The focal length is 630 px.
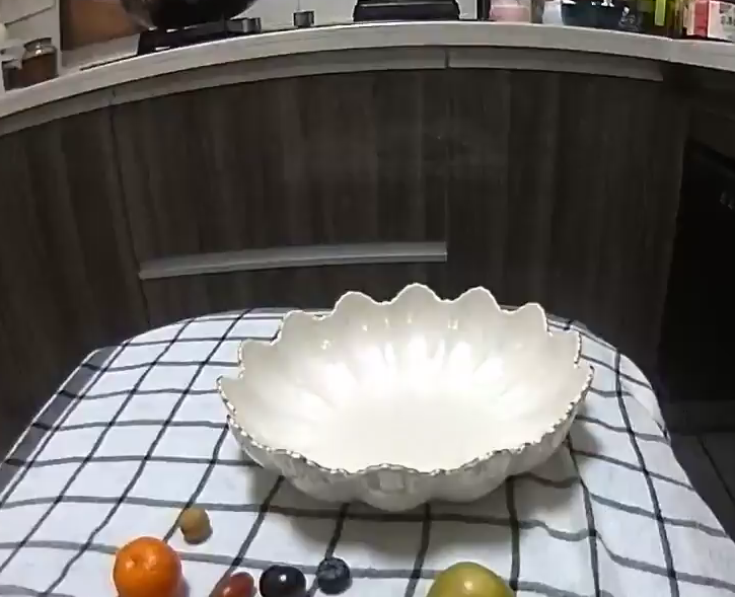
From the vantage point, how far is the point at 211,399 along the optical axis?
1.893 ft

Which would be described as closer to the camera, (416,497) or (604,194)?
(416,497)

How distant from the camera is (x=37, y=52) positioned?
4.744ft

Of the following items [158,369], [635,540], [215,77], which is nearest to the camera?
[635,540]

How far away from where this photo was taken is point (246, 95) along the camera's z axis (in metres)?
1.030

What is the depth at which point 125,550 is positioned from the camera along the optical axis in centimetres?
34.9

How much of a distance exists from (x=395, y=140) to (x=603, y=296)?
477mm

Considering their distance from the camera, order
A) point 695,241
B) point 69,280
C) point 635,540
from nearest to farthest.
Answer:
point 635,540
point 695,241
point 69,280

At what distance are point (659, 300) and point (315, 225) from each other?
0.655 m

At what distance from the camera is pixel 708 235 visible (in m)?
0.868

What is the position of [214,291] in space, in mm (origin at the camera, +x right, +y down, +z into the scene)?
(-293, -21, 1178)

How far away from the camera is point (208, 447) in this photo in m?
0.507

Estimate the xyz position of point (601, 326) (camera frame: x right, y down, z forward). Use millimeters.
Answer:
(445, 45, 1138)

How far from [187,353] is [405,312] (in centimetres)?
24.7

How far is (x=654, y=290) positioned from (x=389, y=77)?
619 mm

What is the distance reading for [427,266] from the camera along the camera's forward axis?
1126 mm

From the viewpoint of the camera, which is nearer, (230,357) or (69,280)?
(230,357)

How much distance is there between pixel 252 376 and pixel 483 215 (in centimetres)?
67.2

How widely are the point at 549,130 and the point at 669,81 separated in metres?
0.230

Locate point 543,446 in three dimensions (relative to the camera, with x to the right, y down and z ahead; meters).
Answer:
(0.113, 0.094, 0.383)

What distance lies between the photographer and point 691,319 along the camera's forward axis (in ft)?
3.089

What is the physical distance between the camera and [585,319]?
113.8cm

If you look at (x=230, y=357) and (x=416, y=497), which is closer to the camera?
(x=416, y=497)
